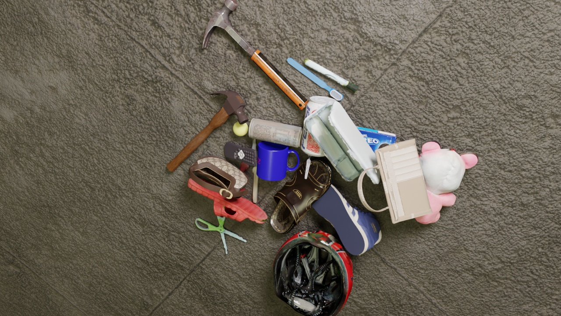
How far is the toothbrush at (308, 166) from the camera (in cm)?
97.9
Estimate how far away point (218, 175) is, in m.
1.040
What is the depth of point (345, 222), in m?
1.025
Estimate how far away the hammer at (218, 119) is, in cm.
109.2
